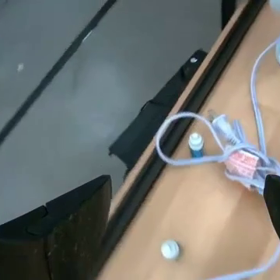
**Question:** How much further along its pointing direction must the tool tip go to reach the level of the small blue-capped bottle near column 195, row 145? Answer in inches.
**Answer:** 7.4 inches

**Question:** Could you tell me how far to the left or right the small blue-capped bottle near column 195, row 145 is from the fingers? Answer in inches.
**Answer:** right: 0.9 inches

